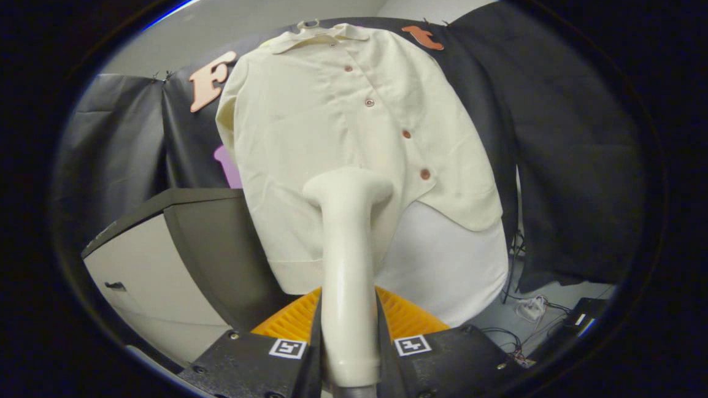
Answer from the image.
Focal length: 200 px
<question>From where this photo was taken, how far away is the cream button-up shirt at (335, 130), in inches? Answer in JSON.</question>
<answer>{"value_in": 11.1}</answer>
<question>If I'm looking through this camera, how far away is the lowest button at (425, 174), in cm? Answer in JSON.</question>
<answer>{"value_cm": 28.9}</answer>
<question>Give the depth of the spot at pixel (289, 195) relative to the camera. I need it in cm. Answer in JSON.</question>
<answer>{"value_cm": 26.6}</answer>
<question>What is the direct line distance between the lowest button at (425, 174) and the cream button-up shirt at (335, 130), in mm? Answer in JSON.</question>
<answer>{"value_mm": 154}</answer>
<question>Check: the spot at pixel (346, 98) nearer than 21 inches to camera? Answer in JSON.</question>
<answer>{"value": true}</answer>
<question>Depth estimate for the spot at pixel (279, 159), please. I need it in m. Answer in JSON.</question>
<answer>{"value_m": 0.269}</answer>
